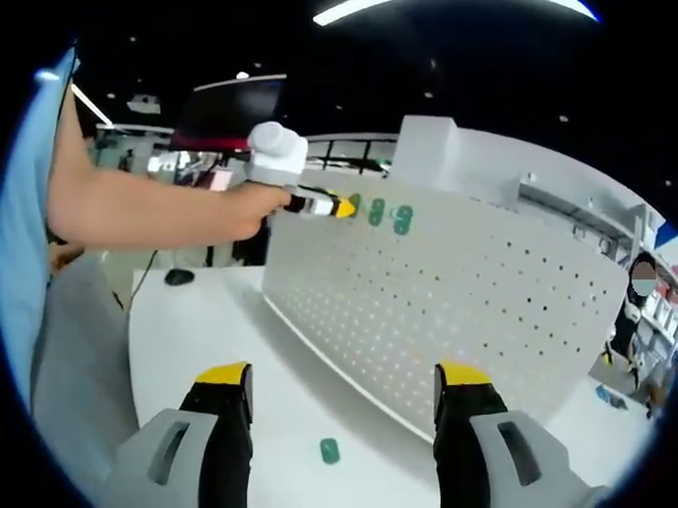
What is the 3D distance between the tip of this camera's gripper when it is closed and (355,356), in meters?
0.28

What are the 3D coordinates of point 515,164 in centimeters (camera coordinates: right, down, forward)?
(201.9, -114.7, 186.4)

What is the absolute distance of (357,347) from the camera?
1.257 feet

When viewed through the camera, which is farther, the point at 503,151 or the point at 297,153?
the point at 503,151

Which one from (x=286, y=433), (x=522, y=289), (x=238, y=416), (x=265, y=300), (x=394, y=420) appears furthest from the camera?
(x=265, y=300)

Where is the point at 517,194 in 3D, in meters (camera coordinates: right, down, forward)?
(1.578, -0.617, 1.508)

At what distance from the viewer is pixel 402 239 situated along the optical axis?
322 mm

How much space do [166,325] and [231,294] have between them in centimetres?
23.4

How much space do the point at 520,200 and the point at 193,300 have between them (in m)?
2.82

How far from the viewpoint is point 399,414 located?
12.46 inches

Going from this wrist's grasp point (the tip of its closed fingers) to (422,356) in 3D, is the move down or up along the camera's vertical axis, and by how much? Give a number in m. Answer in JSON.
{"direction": "down", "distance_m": 0.084}

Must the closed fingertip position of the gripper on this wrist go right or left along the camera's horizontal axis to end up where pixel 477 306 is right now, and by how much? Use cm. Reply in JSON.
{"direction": "right", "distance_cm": 15.9}

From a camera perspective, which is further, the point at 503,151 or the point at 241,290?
the point at 503,151

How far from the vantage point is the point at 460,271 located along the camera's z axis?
0.860ft

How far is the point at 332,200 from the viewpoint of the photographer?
12.69 inches

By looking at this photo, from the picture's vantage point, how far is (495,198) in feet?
6.91

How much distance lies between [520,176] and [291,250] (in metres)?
2.12

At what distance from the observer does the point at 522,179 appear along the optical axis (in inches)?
57.18

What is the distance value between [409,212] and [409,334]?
0.18m

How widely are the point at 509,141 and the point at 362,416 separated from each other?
120.01 inches

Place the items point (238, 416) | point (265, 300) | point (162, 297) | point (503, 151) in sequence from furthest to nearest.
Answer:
point (503, 151), point (265, 300), point (162, 297), point (238, 416)

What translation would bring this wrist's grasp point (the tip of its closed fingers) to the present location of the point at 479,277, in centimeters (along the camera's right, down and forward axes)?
(15.9, -3.6, 11.6)

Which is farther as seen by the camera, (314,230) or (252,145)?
(314,230)

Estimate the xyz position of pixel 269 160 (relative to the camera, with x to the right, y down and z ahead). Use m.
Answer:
(-0.085, -0.118, 0.231)

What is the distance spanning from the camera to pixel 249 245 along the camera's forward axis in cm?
278.2

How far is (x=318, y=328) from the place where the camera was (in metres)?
0.46

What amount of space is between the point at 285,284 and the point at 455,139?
2.87 meters
